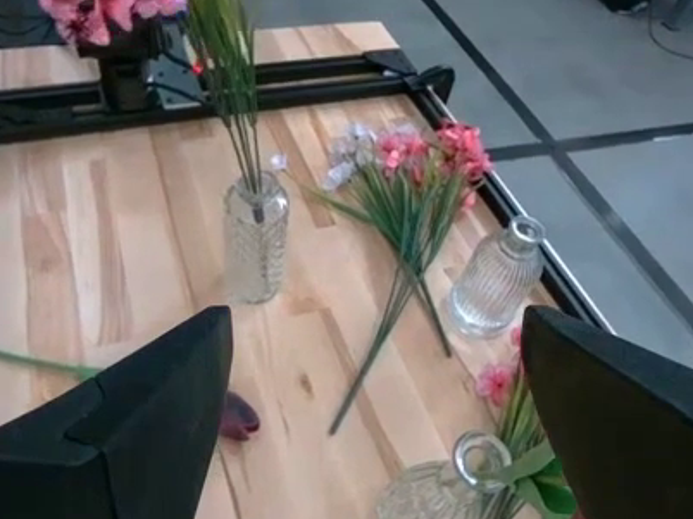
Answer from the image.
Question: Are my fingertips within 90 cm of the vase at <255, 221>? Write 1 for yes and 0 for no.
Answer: 1

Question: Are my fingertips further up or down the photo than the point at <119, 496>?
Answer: up

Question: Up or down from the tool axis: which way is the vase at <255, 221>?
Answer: down

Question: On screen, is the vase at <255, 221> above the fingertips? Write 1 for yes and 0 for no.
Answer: 1

